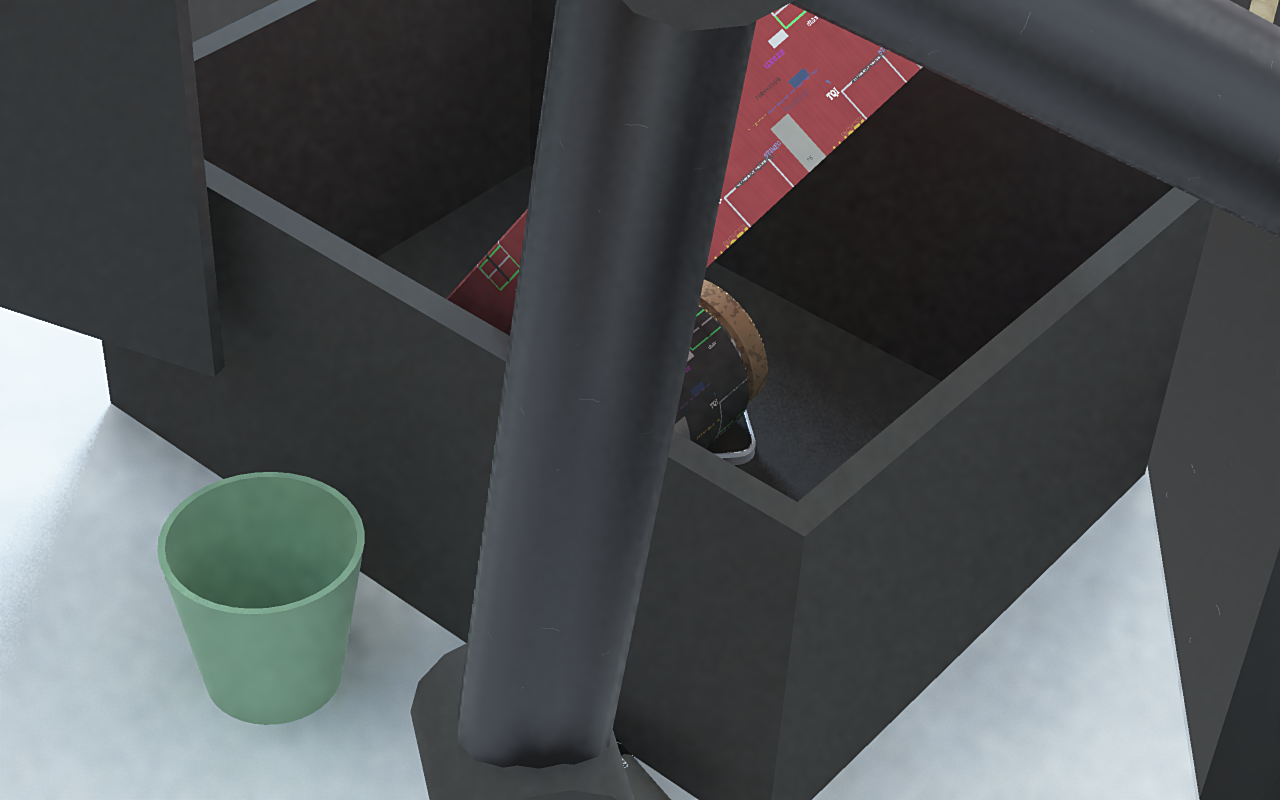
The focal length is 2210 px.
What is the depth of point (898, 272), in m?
1.086
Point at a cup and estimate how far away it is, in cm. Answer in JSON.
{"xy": [265, 566], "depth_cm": 94.0}
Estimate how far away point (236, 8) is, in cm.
260.3
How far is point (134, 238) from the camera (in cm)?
90.5
